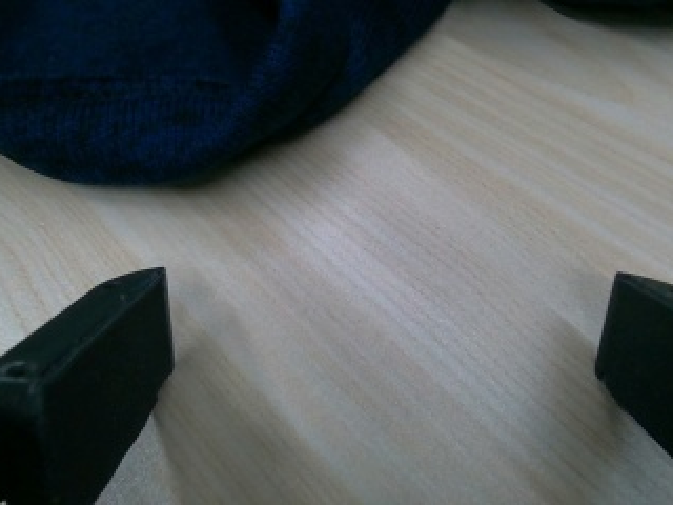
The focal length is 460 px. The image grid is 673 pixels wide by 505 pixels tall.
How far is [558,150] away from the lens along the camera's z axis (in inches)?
4.94

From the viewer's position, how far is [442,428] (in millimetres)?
94

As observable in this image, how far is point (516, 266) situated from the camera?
0.110 m

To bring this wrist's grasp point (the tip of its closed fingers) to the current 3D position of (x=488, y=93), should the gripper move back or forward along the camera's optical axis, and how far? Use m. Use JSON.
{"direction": "forward", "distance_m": 0.023}

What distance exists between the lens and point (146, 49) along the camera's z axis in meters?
0.137

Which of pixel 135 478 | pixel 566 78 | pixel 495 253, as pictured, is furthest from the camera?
pixel 566 78

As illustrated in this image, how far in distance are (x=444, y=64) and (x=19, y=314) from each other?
0.134m

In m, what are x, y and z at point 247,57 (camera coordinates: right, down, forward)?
(-0.026, -0.057, 0.134)

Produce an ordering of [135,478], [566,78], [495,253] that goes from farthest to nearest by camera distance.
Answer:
1. [566,78]
2. [495,253]
3. [135,478]

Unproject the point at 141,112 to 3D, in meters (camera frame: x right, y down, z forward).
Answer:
(-0.052, -0.037, 0.121)

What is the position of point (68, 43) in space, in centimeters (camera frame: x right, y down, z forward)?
(-7.9, -6.1, 13.3)

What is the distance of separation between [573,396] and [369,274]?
51 millimetres

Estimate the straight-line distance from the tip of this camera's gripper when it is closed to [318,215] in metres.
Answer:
0.023

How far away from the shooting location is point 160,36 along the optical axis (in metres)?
0.139

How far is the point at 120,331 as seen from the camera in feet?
0.204

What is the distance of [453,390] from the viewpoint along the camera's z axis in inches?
3.83

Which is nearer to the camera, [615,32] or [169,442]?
[169,442]

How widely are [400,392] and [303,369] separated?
0.021 metres

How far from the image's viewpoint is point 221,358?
101 mm

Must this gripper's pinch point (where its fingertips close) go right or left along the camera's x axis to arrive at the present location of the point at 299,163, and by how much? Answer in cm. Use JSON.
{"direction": "left", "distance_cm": 1.9}

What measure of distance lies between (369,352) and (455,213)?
0.140ft

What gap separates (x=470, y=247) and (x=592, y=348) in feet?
0.115

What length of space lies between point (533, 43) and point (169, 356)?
0.141 m

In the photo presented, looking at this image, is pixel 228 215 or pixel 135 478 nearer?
pixel 135 478

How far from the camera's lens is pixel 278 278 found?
0.109 m

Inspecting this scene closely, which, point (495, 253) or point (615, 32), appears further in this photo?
point (615, 32)

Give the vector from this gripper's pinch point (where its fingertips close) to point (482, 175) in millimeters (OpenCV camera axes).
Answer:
(30, -29, 10)
